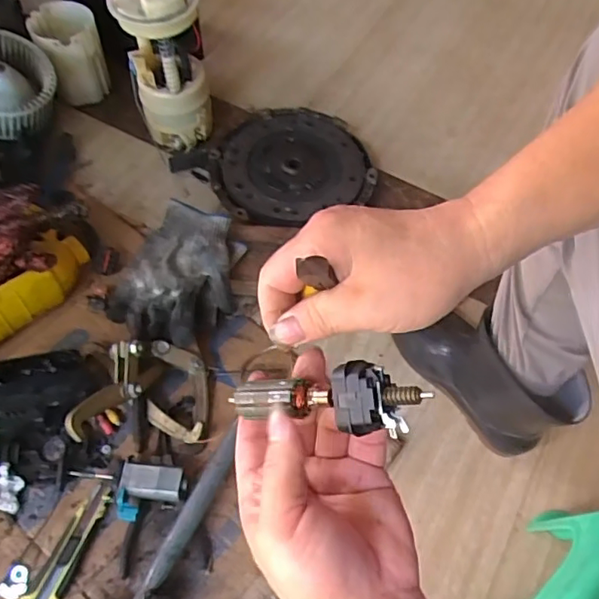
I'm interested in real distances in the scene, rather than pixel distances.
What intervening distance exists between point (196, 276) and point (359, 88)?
0.537m

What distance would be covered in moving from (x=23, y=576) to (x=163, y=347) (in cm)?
29.2

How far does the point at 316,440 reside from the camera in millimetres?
327

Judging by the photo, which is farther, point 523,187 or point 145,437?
point 145,437

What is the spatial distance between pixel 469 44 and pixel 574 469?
2.549 ft

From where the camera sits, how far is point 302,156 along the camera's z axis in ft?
2.947

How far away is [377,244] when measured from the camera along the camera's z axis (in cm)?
27.7

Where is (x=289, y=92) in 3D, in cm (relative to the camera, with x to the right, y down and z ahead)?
(-1.8, -38.4, 108.0)

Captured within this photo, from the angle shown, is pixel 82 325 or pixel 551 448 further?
pixel 82 325

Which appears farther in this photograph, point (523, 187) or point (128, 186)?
point (128, 186)

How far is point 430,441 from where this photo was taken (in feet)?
2.358

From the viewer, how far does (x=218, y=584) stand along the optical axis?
24.20 inches

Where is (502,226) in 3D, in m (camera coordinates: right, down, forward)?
(0.099, -0.035, 0.279)

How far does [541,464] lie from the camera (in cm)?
70.6

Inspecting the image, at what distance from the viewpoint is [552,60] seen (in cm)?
105.2

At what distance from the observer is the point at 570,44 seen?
1066 mm

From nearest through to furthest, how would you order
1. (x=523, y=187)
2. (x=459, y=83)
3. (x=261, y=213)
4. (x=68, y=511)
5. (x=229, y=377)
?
1. (x=523, y=187)
2. (x=68, y=511)
3. (x=229, y=377)
4. (x=261, y=213)
5. (x=459, y=83)

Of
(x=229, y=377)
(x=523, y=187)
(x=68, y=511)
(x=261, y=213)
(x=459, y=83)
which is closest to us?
(x=523, y=187)

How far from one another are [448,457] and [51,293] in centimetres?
55.2

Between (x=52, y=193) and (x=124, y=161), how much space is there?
0.126 metres

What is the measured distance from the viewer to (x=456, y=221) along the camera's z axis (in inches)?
11.18

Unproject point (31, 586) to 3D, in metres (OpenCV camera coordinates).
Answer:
(-0.291, 0.311, 0.610)

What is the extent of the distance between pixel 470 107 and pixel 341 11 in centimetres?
34.9
